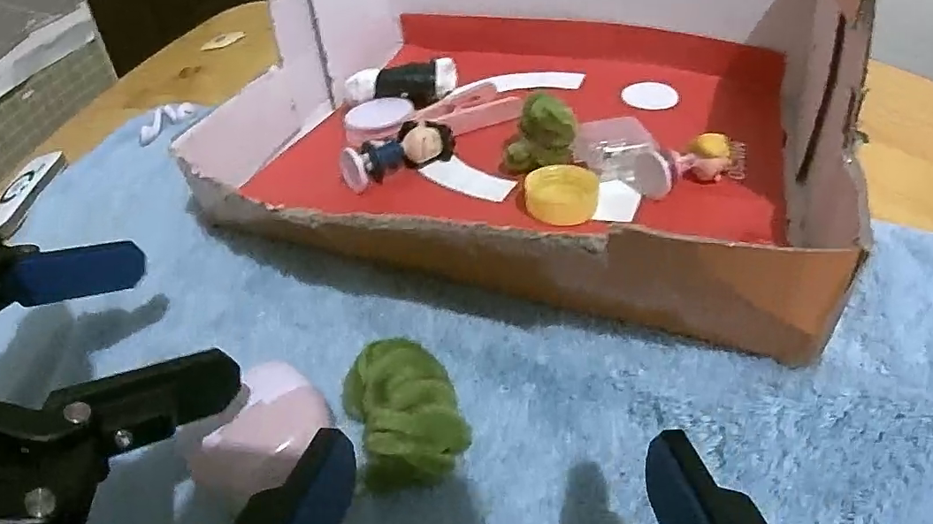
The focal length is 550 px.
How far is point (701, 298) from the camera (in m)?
0.154
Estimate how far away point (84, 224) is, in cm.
27.5
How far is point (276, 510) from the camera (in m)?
0.081
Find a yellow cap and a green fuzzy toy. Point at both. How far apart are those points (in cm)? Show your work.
Yellow cap: pixel (562, 195), depth ≈ 21.6 cm
Green fuzzy toy: pixel (401, 391), depth ≈ 15.1 cm
Gap in the image plane ≈ 8.6 cm
Depth gap = 21.6 - 15.1 = 6.5 cm
Distance = √(gap in the image plane² + depth gap²) = √(8.6² + 6.5²) = 10.8 cm
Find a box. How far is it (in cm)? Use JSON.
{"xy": [759, 19], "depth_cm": 25.8}
